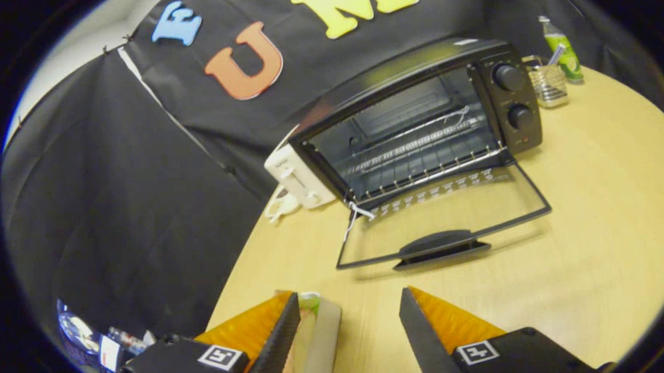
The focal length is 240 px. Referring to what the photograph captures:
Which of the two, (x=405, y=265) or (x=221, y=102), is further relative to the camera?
(x=221, y=102)

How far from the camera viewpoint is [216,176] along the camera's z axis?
1.007m

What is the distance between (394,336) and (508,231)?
18.9 centimetres

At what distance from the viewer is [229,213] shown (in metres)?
0.996

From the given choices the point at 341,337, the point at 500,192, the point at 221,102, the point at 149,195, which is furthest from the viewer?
the point at 221,102

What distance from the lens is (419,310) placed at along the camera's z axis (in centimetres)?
10.2

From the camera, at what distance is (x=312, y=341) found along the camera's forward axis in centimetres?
18.8

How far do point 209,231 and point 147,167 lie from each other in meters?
0.419

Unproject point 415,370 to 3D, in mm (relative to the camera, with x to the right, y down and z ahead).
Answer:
(73, 192, 143)

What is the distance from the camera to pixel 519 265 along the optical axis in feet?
0.567

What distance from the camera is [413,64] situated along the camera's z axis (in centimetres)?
26.9

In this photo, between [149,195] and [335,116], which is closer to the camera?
[335,116]

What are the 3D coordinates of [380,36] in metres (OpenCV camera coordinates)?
(0.140, -0.556, 0.604)

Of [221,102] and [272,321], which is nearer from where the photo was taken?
[272,321]

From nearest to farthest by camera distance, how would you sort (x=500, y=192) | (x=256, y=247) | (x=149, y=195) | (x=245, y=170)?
(x=500, y=192) < (x=256, y=247) < (x=149, y=195) < (x=245, y=170)

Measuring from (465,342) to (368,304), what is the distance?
0.207 metres

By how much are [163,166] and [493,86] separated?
3.569 ft

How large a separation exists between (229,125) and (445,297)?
1.028 m

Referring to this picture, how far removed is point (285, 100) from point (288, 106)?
2.8cm

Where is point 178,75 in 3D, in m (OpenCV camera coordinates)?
(-0.733, -0.624, 0.829)

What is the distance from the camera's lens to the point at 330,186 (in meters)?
0.374

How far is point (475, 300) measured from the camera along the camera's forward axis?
0.577 ft

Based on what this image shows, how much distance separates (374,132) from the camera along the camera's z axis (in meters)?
0.495
